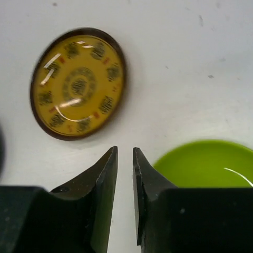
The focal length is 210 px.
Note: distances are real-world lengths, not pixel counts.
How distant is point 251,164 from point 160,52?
15.8 cm

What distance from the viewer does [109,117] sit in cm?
25.0

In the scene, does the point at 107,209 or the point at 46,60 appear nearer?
the point at 107,209

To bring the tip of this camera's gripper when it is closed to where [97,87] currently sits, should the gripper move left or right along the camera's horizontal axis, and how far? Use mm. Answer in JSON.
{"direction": "left", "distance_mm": 36}

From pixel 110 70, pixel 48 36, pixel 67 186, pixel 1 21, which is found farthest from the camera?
pixel 1 21

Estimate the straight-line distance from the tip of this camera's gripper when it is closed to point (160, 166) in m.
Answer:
0.078

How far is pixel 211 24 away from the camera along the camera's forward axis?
22.9 cm

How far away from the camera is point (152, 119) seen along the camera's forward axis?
241 millimetres

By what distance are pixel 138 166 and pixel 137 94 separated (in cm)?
15.9

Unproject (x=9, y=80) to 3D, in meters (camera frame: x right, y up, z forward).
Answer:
(-0.191, 0.076, 0.343)

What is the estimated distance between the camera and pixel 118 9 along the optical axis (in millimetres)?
280

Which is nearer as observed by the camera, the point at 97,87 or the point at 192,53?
the point at 192,53

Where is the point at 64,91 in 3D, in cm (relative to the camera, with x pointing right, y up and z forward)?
(-8.6, 4.9, 29.1)

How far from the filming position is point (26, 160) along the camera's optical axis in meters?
0.306

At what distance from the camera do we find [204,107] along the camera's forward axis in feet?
0.722

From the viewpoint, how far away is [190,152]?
208mm

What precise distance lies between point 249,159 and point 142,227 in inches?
6.74

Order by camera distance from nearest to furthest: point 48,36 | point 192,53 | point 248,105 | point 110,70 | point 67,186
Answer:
point 67,186
point 248,105
point 192,53
point 110,70
point 48,36

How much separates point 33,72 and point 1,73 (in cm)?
9.4

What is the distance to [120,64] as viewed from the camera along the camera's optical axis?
10.01 inches

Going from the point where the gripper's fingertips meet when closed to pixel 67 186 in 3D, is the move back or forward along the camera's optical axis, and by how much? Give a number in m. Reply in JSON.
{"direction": "back", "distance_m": 0.071}

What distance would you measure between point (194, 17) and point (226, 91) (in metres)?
0.096

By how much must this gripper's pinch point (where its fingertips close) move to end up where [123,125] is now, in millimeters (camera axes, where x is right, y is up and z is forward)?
(-2, 20, 104)

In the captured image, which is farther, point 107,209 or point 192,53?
point 192,53

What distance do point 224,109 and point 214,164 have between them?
0.191 ft

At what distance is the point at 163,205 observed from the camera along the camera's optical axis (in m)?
0.031

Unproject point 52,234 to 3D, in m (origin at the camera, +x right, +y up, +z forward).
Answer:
(-0.015, -0.022, 0.041)
